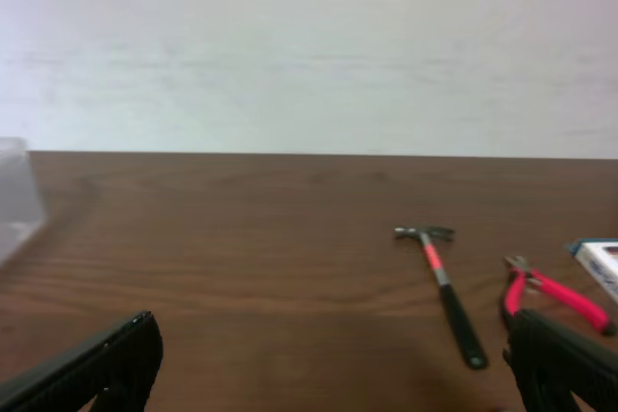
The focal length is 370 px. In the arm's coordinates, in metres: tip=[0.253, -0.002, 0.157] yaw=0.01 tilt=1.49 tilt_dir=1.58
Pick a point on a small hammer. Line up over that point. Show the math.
Small hammer: at (424, 234)
Where the gripper would land: below the picture
Gap right in the picture ≈ 0.106 m
Gap up in the picture ≈ 0.284 m
Picture right, in the arm's axes = (cos(yaw), sin(yaw)) = (cos(0.01), sin(0.01)) = (1.000, 0.010)
Picture up, in the arm's axes = (-sin(yaw), cos(yaw)) = (-0.010, 1.000)
Move = gap right × picture right + gap up × picture up = 0.106 × (1.000, 0.010) + 0.284 × (-0.010, 1.000) = (0.103, 0.285) m
New position = tip + move = (0.253, -0.002) + (0.103, 0.285) = (0.356, 0.283) m
Distance to move = √(0.103² + 0.285²) = 0.303 m
Lined up to begin with (within 0.02 m)? 0.303 ≥ 0.02, so no
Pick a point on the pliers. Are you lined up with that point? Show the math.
Pliers: at (525, 275)
Where the gripper would land: below the picture
Gap right in the picture ≈ 0.192 m
Gap up in the picture ≈ 0.217 m
Picture right, in the arm's axes = (cos(yaw), sin(yaw)) = (cos(0.01), sin(0.01)) = (1.000, 0.010)
Picture up, in the arm's axes = (-sin(yaw), cos(yaw)) = (-0.010, 1.000)
Move = gap right × picture right + gap up × picture up = 0.192 × (1.000, 0.010) + 0.217 × (-0.010, 1.000) = (0.190, 0.219) m
New position = tip + move = (0.253, -0.002) + (0.190, 0.219) = (0.443, 0.217) m
Distance to move = √(0.190² + 0.219²) = 0.290 m
Lined up (within 0.02 m)? 0.290 ≥ 0.02, so no
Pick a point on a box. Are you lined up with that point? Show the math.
Box: at (4, 210)
Where the gripper would land: below the picture
Gap right in the picture ≈ -0.319 m
Gap up in the picture ≈ 0.243 m
Picture right, in the arm's axes = (cos(yaw), sin(yaw)) = (cos(0.01), sin(0.01)) = (1.000, 0.010)
Picture up, in the arm's axes = (-sin(yaw), cos(yaw)) = (-0.010, 1.000)
Move = gap right × picture right + gap up × picture up = -0.319 × (1.000, 0.010) + 0.243 × (-0.010, 1.000) = (-0.321, 0.240) m
New position = tip + move = (0.253, -0.002) + (-0.321, 0.240) = (-0.068, 0.238) m
Distance to move = √((-0.321)² + 0.240²) = 0.401 m
Lined up (within 0.02 m)? 0.401 ≥ 0.02, so no
